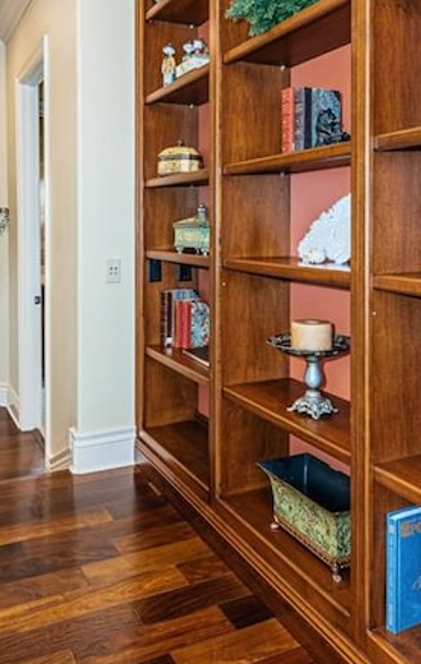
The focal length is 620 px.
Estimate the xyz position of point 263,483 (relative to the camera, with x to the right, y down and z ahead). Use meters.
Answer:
(0.19, 0.54, 2.38)

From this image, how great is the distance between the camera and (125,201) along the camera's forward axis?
2.84m

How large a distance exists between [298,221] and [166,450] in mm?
1150

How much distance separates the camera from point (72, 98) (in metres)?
2.72

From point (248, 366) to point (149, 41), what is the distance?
1.58 metres

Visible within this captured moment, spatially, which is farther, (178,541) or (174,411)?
(174,411)

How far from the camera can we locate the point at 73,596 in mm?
2013

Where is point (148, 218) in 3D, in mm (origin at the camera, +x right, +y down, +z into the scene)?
(-298, -550, 2836)

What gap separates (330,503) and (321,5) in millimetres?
1459

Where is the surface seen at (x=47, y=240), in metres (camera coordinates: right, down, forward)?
(-0.84, -0.48, 3.10)

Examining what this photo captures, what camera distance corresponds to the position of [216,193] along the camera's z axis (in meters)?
2.15

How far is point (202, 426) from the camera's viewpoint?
2983 mm

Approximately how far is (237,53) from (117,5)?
1.05m

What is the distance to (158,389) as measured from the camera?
2.95 m

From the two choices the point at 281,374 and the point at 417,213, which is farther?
the point at 281,374

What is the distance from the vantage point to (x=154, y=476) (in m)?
2.83

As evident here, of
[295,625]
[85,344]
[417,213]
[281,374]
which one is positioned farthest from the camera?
[85,344]

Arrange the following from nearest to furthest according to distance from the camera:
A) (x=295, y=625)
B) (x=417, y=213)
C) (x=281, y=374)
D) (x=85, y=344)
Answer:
(x=417, y=213) → (x=295, y=625) → (x=281, y=374) → (x=85, y=344)

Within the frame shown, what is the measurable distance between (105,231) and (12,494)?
4.04ft

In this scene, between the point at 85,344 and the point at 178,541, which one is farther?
the point at 85,344

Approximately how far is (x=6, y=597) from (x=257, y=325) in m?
1.19

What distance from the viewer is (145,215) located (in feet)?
9.26

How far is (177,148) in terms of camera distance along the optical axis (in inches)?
104
